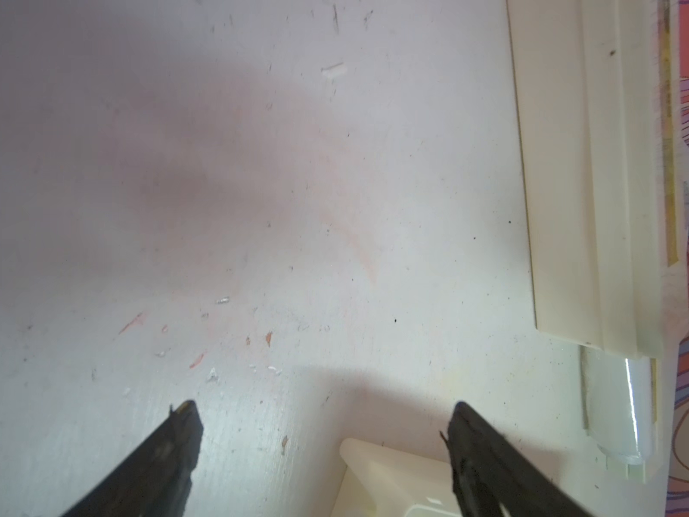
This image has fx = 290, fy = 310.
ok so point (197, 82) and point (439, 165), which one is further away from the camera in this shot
point (439, 165)
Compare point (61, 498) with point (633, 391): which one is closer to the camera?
point (61, 498)
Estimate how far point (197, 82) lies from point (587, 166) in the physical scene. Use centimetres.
30.3
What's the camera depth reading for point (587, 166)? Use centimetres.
26.0
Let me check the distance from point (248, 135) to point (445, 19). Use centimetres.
19.9
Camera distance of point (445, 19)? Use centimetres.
24.1
